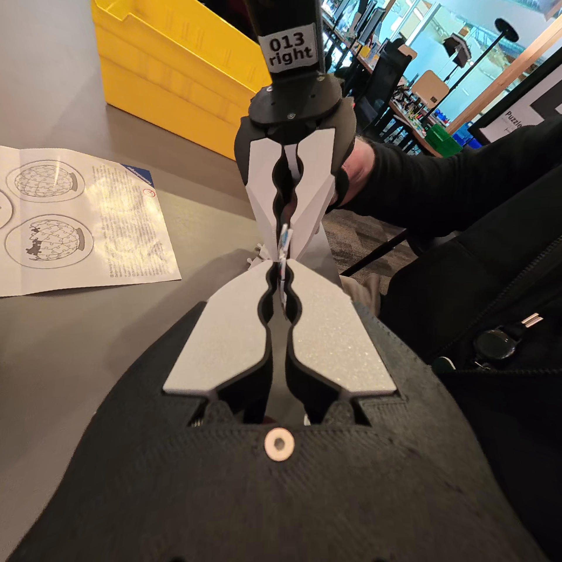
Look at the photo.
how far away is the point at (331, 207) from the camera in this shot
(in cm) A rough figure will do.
21 centimetres
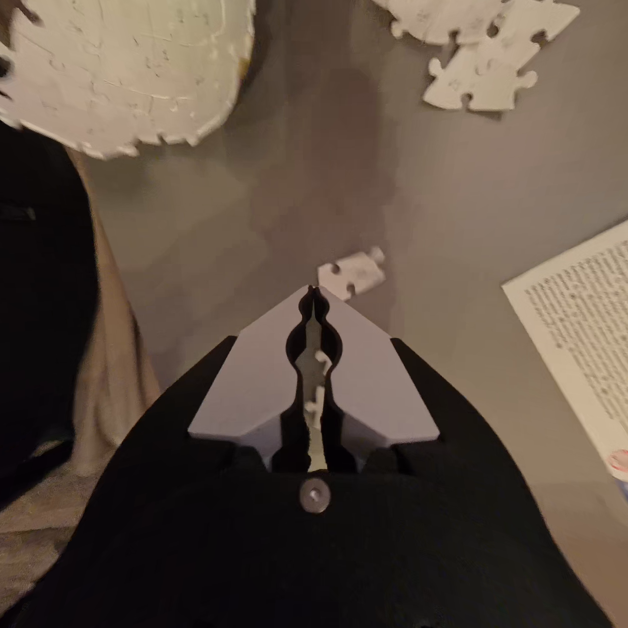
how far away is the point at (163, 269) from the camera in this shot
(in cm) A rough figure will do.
17 centimetres
